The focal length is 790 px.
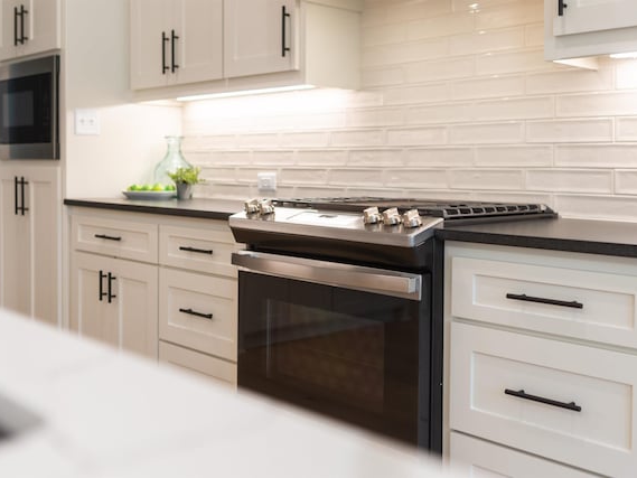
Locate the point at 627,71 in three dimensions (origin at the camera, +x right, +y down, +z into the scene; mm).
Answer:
(913, -496, 2337)

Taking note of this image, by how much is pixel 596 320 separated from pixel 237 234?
3.85 feet

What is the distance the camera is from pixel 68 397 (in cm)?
60

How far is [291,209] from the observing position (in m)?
2.49

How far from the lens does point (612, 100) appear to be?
237 centimetres

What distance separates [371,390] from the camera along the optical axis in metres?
2.15

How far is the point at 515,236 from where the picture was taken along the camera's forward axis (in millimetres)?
1885

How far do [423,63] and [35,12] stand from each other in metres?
2.04

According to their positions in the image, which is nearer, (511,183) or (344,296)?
(344,296)

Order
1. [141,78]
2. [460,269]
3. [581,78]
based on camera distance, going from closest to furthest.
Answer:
[460,269] < [581,78] < [141,78]

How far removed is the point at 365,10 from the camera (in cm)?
308

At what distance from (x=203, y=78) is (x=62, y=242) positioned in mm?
1046

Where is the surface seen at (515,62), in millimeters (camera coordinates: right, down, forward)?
(653, -586, 2617)

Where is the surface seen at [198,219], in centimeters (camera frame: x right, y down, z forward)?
(-43, -7, 285)

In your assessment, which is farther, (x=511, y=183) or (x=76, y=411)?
(x=511, y=183)

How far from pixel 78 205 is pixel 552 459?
2456mm

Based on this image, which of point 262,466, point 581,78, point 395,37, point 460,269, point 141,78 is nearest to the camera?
point 262,466

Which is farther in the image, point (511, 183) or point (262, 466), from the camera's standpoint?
point (511, 183)

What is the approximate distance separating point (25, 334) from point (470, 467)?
1443 mm

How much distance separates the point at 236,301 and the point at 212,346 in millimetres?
229

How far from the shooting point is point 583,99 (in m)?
2.44

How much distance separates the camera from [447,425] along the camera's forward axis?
6.80ft

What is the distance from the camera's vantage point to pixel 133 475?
450mm
